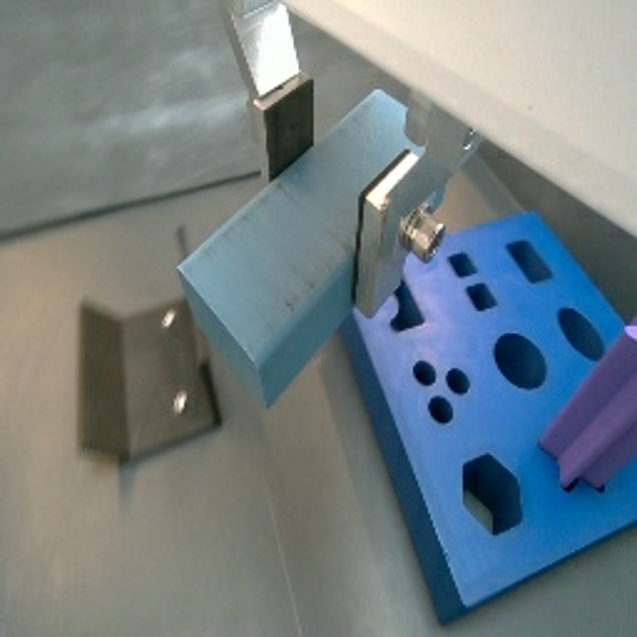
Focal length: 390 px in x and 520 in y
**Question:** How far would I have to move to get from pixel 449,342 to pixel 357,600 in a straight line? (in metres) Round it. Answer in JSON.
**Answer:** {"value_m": 0.17}

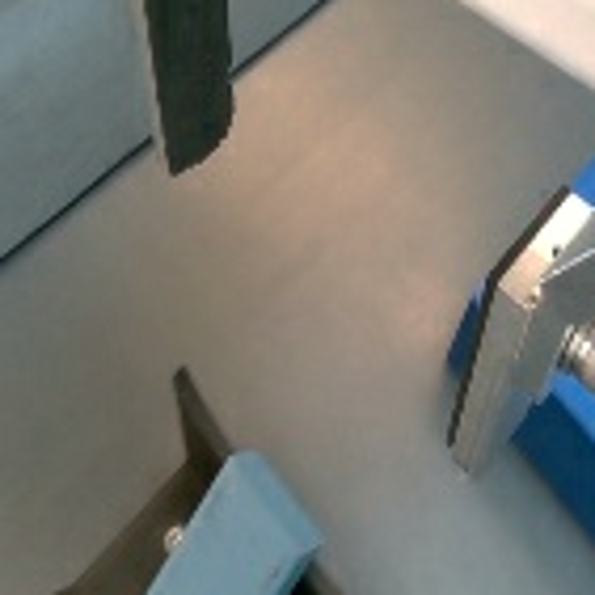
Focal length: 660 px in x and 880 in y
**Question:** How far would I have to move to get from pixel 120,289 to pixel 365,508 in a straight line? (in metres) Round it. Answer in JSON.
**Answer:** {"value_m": 0.16}

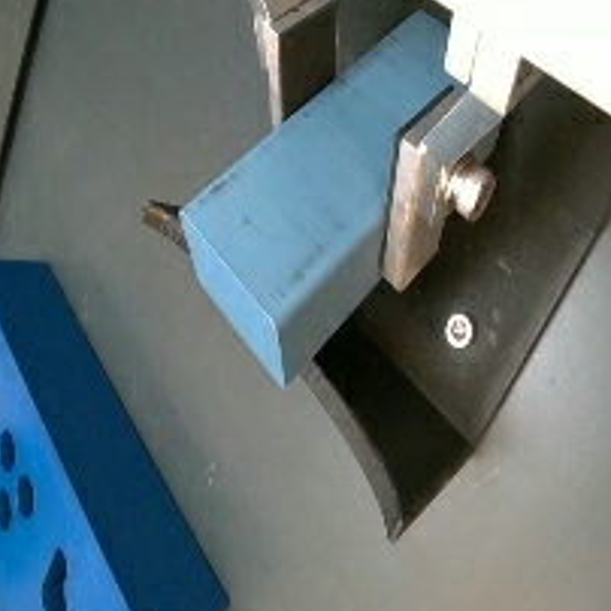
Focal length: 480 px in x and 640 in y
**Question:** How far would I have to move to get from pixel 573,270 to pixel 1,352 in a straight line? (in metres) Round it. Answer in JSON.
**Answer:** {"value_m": 0.30}

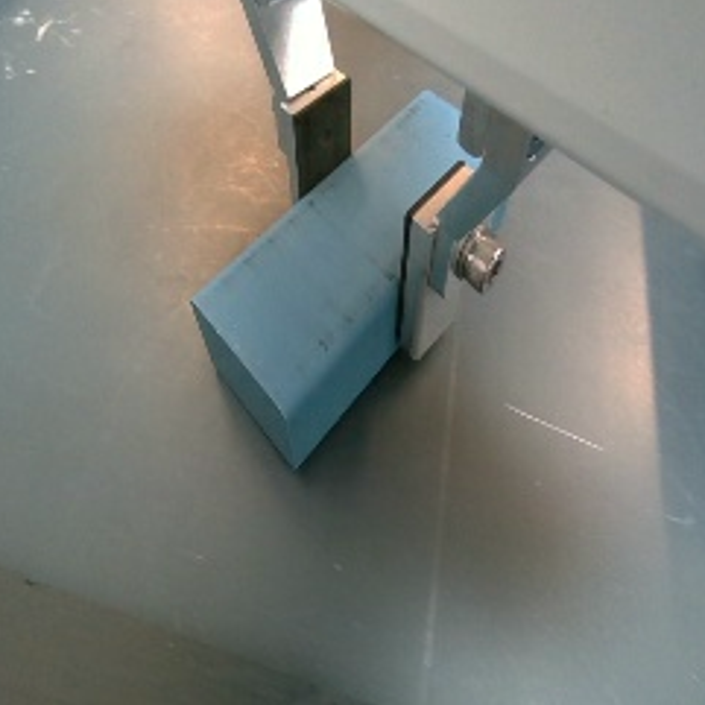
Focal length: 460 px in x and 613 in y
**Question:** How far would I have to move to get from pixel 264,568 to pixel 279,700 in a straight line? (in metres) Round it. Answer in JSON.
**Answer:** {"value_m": 0.03}

